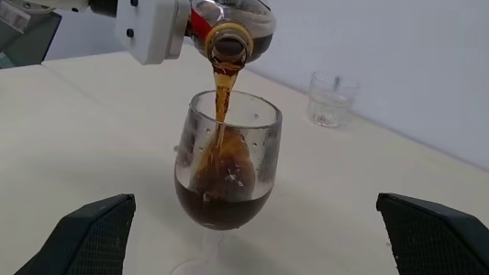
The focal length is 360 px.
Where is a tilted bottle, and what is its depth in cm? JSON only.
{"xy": [230, 21], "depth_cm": 22.4}
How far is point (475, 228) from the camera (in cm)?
7.2
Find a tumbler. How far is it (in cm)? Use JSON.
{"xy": [330, 97], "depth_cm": 58.7}
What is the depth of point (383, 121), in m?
0.620
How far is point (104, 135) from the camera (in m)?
0.487
